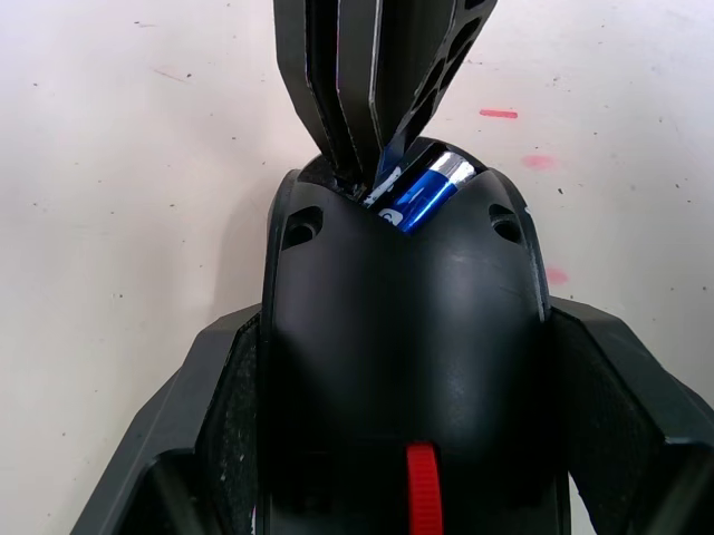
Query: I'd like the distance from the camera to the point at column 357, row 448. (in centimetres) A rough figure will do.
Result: 7cm
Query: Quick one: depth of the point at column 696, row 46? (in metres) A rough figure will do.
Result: 0.15m
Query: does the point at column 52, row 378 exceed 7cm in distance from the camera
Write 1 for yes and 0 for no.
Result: 1
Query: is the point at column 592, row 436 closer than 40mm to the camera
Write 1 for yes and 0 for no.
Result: 0
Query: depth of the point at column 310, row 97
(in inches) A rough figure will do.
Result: 3in
